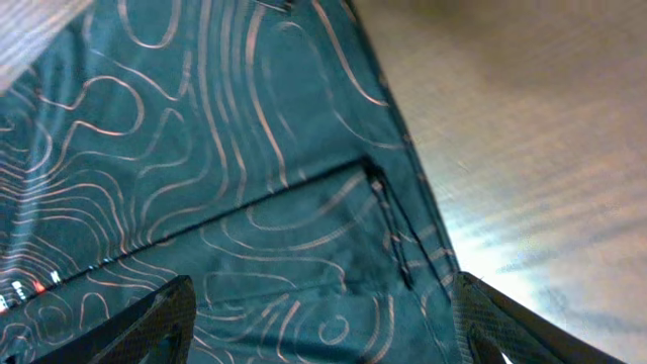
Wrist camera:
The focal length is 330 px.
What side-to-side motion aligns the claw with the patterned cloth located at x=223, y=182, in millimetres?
Left: 65 mm.
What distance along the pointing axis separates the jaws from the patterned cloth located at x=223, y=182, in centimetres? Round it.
About 13 cm.
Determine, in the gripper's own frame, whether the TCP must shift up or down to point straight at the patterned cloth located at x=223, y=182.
Down.
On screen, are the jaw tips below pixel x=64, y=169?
Yes.
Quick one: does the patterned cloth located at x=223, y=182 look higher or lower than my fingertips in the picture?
Higher.
